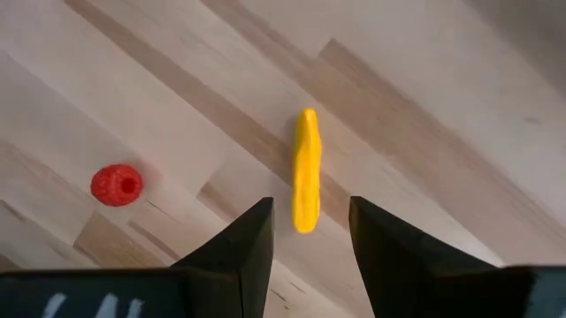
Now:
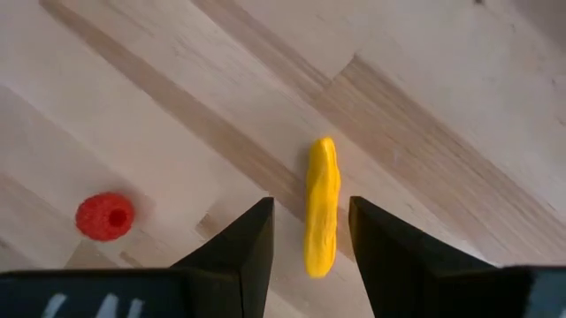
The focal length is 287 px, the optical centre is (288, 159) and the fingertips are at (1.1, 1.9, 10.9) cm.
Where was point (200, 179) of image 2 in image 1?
[201, 151]
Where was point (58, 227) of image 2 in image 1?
[72, 199]
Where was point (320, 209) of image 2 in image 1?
[305, 174]
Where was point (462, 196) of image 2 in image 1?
[432, 163]
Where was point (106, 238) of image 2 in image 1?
[119, 204]
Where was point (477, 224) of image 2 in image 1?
[446, 189]
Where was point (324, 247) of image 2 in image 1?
[309, 206]
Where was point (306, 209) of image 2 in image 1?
[292, 174]
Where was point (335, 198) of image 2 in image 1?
[317, 162]
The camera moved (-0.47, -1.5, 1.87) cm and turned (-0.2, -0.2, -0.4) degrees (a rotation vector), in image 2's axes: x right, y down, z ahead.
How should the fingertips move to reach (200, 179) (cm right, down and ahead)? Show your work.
Same point in image 1: (201, 151)
Lens distortion: small
Corrected for the turn = (201, 151) rotated by (0.2, 0.2, 0.4) degrees = (202, 149)
Disparity in y = 149 - 179 = -30 px
Pixels from centre = 149 - 159 = -10 px
Depth = (focal length · move down - pixels from centre · move ahead) / disparity = (287 · (-1.5) - (-10) · 1.87) / (-30) = (-430.5 - (-18.7)) / (-30) = -411.8 / (-30) = 13.7 cm
Right of the camera = (x - centre x) · depth / focal length = (200 - 288) · 13.7 / 287 = -4.2 cm
Down from the camera = (y - centre y) · depth / focal length = (179 - 159) · 13.7 / 287 = 1.0 cm
Offset = (right, down, depth) - fingertips = (-4.2, 1.0, 13.7) - (1.1, 1.9, 10.9) = (-5.3, -0.9, 2.8) cm
Would closing now pinch that exact spot? no
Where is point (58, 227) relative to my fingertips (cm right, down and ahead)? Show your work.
Same point in image 1: (72, 199)
Lens distortion: small
Corrected for the turn = (72, 199) rotated by (0.2, 0.2, 0.4) degrees = (73, 196)
Disparity in y = 196 - 227 = -31 px
Pixels from centre = 196 - 159 = 37 px
Depth = (focal length · move down - pixels from centre · move ahead) / disparity = (287 · (-1.5) - 37 · 1.87) / (-31) = (-430.5 - 69.19) / (-31) = -499.69 / (-31) = 16.1 cm
Right of the camera ≈ -13.1 cm
Down from the camera ≈ 3.9 cm
Offset = (right, down, depth) - fingertips = (-13.1, 3.9, 16.1) - (1.1, 1.9, 10.9) = (-14.2, 2.0, 5.2) cm
Would closing now pinch that exact spot? no
